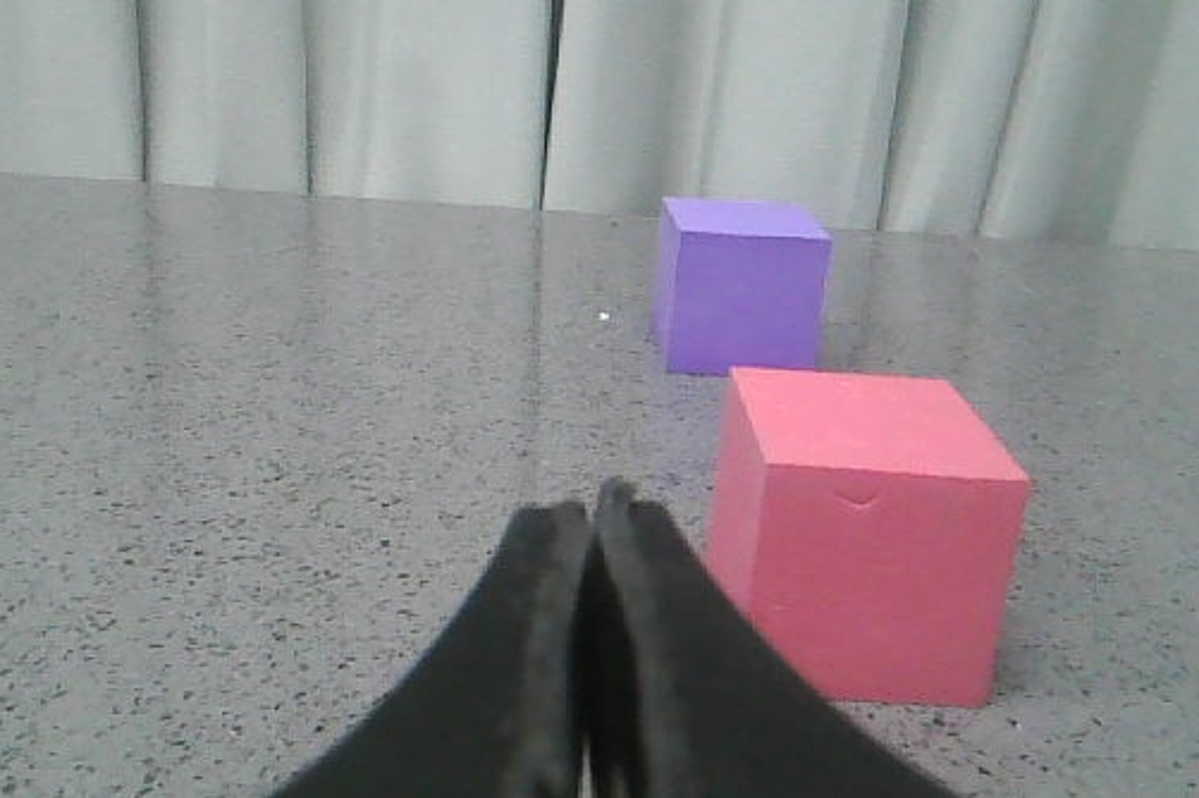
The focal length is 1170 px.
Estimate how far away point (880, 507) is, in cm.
26.1
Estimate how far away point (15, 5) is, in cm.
67.3
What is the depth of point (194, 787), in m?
0.235
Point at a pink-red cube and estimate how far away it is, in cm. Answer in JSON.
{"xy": [868, 500], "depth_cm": 26.0}
